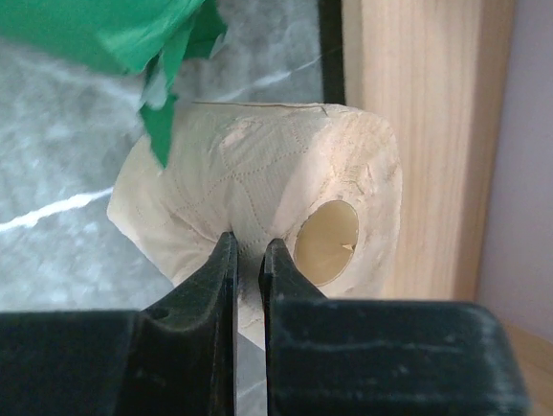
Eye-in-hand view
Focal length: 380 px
In the actual world, the spot at x=52, y=360 is how far from the spot at x=370, y=77, in cm? Return JSON.

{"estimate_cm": 21.8}

Estimate the camera's range to the spot at x=370, y=77. (in cm) Return JSON.

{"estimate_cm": 21.6}

Could you estimate how far the spot at x=210, y=112 is from the camera, in cm? Return JSON.

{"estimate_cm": 18.3}

Do you think the spot at x=453, y=223 or the spot at x=52, y=360 is closer to the camera? Return JSON.

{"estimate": "spot at x=52, y=360"}

